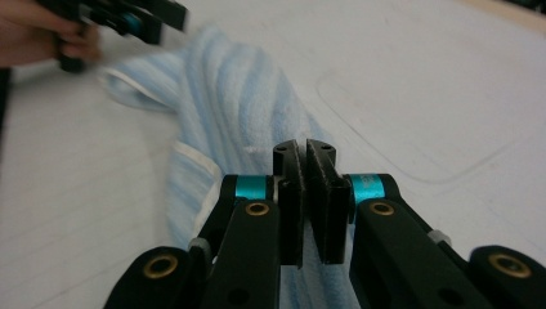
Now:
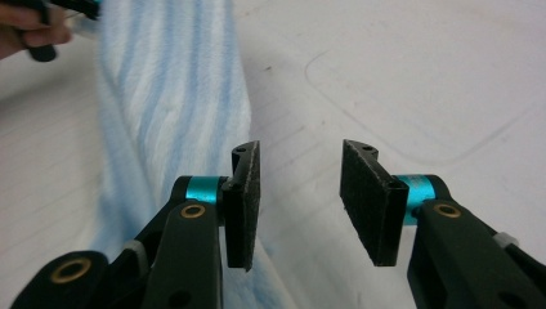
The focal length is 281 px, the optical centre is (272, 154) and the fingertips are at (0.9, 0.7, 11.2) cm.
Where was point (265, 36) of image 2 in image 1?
[281, 49]
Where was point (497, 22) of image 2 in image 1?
[494, 56]
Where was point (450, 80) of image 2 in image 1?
[448, 107]
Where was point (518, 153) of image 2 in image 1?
[503, 179]
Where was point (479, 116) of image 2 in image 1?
[472, 143]
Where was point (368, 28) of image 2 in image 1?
[376, 51]
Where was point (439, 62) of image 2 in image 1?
[440, 89]
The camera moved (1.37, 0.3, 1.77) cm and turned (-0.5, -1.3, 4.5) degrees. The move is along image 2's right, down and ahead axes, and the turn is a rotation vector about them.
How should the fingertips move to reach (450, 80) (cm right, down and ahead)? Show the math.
In image 1: (448, 107)
Lens distortion: small
With the camera's turn undone = (448, 107) rotated by (0.5, 1.3, -4.5) degrees = (453, 90)
Parallax in y = 90 − 80 = 10 px
Pixels from centre = 90 − 154 = -64 px
Depth = (focal length × move down − pixels from centre × move ahead) ÷ parallax = (281 × 0.3 − (-64) × 1.77) ÷ 10 = (84.3 − (-113.28)) ÷ 10 = 197.58 ÷ 10 = 19.8 cm
Right of the camera = (x − centre x) × depth ÷ focal length = (450 − 272) × 19.8 ÷ 281 = 12.5 cm
Down from the camera = (y − centre y) × depth ÷ focal length = (80 − 154) × 19.8 ÷ 281 = -5.2 cm
Offset = (right, down, depth) − fingertips = (12.5, -5.2, 19.8) − (0.9, 0.7, 11.2) = (11.6, -5.9, 8.6) cm
Between the fingers? no
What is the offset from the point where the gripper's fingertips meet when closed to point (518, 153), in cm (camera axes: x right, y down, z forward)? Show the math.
In image 1: (503, 179)
Lens distortion: small
With the camera's turn undone = (503, 179) rotated by (0.5, 1.3, -4.5) degrees = (515, 158)
Parallax in y = 158 − 153 = 5 px, too small to triangulate
Estimated depth ≈ 16.1 cm
Right of the camera = (x − centre x) × depth ÷ focal length = (518 − 272) × 16.1 ÷ 281 = 14.1 cm
Down from the camera = (y − centre y) × depth ÷ focal length = (153 − 154) × 16.1 ÷ 281 = -0.1 cm
Offset = (right, down, depth) − fingertips = (14.1, -0.1, 16.1) − (0.9, 0.7, 11.2) = (13.2, -0.8, 4.9) cm
Between the fingers? no
